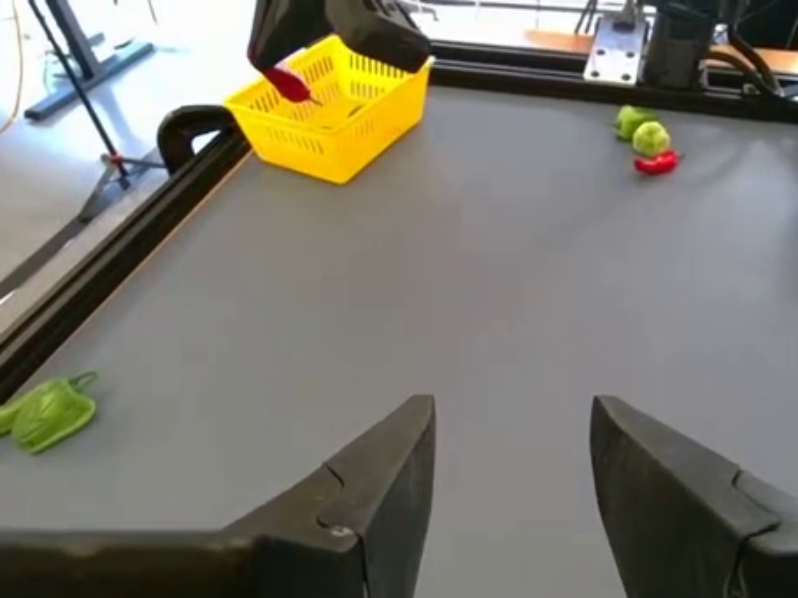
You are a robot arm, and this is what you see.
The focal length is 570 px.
Would pushing the red chili at (658, 165) away from the green pepper at (58, 409) send it rightward in this image?
Yes

Suppose the image is rotated so its right edge becomes the top edge. Would the red chili at (658, 165) be below or above the green pepper at (58, 409)?
Above

First claim: the green pepper at (58, 409) is nearer the camera than the red chili at (658, 165). Second claim: the red chili at (658, 165) is nearer the camera than the green pepper at (58, 409). Which is true, the second claim or the first claim?
The first claim

